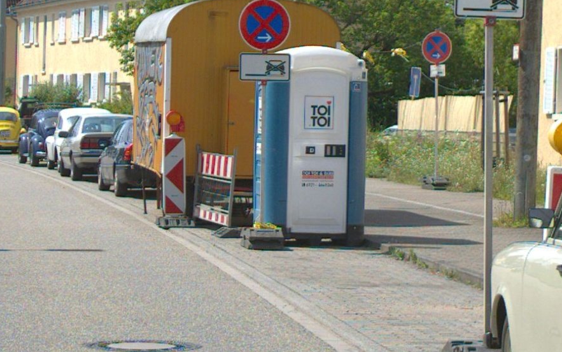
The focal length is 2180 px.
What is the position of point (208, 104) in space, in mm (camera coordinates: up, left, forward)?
(960, 980, 29556)

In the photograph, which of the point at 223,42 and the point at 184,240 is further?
the point at 223,42

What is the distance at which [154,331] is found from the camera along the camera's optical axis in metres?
15.6

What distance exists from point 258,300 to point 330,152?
718 centimetres

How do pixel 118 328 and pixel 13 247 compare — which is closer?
pixel 118 328

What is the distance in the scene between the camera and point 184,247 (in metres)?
25.0

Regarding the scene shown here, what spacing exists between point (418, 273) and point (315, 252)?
10.1 feet

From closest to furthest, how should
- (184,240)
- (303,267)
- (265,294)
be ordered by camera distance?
(265,294), (303,267), (184,240)

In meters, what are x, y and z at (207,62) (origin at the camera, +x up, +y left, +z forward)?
(1.53, 1.00, 29.52)

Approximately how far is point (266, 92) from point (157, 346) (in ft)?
48.6

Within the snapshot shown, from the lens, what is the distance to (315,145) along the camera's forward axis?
83.7 ft

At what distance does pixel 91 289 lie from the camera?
62.9 feet

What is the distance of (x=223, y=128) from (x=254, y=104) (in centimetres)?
464

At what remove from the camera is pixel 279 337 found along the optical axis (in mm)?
15422

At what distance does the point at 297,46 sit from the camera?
82.1 ft

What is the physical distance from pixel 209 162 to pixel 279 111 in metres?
1.20

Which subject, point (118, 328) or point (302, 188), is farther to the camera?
point (302, 188)

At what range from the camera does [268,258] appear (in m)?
23.3

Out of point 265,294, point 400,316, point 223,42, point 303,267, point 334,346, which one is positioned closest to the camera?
point 334,346

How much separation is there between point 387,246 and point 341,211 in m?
0.68

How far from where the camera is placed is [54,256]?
2331 cm

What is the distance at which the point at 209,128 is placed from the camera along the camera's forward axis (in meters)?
29.5

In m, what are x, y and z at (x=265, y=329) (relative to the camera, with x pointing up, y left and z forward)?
(-1.11, 0.11, 15.93)
